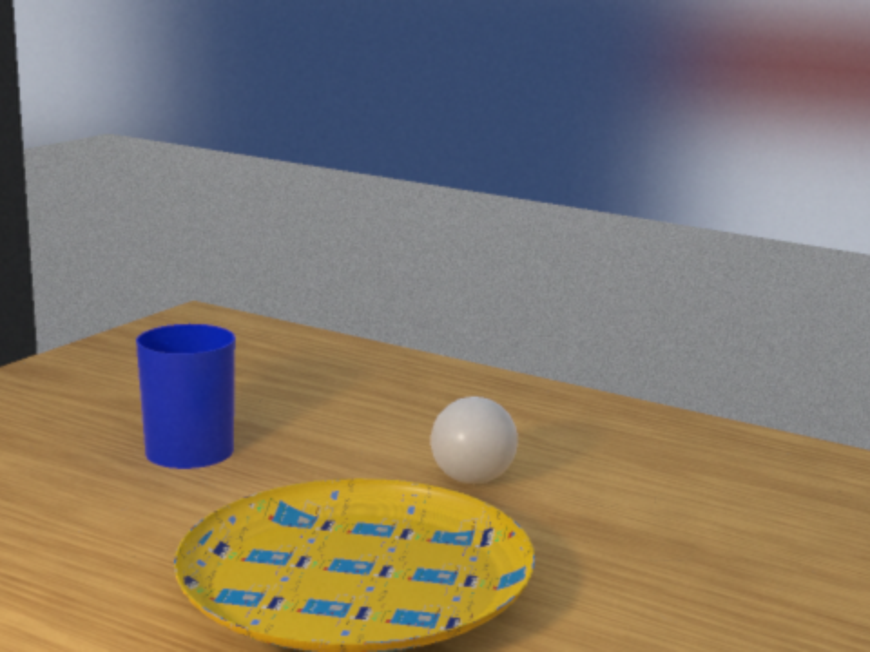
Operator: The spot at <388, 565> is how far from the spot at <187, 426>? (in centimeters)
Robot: Approximately 23cm.
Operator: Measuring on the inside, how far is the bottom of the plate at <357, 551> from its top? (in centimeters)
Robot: Approximately 2cm.
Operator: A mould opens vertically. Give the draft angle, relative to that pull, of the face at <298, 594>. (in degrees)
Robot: Approximately 90 degrees.
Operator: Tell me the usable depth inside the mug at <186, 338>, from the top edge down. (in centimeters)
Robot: Approximately 9cm.
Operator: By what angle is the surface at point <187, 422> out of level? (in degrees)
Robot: Approximately 88 degrees.
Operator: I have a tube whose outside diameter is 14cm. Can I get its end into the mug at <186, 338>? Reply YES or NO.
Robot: NO.
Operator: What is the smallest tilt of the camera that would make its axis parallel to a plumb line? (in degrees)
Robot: Approximately 72 degrees.
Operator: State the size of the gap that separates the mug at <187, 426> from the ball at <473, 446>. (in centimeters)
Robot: Approximately 16cm.
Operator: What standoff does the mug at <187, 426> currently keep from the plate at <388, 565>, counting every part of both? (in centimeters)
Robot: Approximately 11cm.
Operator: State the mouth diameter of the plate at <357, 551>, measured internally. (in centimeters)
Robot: Approximately 23cm.
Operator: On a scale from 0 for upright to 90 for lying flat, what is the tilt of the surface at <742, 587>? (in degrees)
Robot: Approximately 90 degrees.
